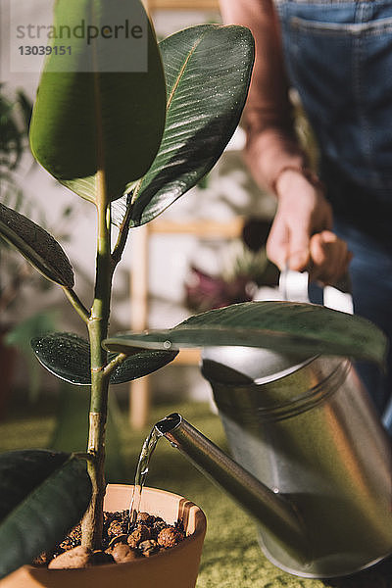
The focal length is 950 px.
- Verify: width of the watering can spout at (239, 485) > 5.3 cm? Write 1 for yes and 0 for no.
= 0
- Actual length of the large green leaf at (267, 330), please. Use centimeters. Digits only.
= 20.3
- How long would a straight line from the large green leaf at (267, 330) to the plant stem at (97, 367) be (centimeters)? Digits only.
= 21.2
